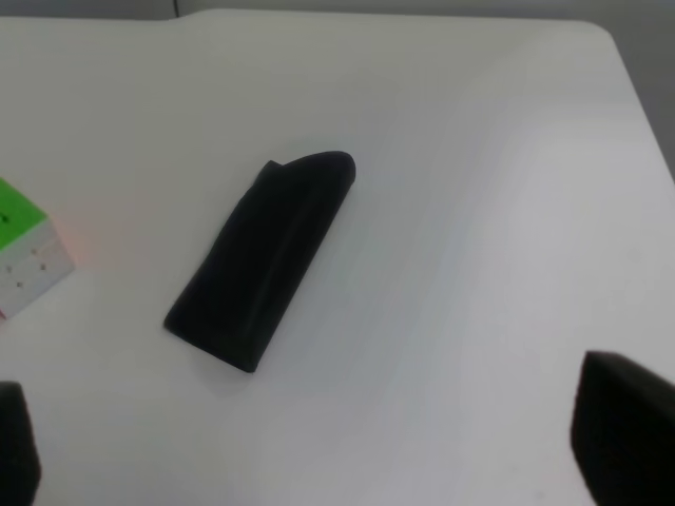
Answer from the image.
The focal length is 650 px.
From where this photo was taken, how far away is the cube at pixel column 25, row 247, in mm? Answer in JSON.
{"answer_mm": 380}
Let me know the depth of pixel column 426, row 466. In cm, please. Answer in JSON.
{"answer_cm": 36.7}
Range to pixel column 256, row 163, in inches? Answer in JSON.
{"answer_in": 19.5}
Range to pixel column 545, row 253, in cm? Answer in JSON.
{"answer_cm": 45.5}
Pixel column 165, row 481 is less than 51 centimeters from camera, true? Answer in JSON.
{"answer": true}
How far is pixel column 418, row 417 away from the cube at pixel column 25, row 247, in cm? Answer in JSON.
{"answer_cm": 25.0}
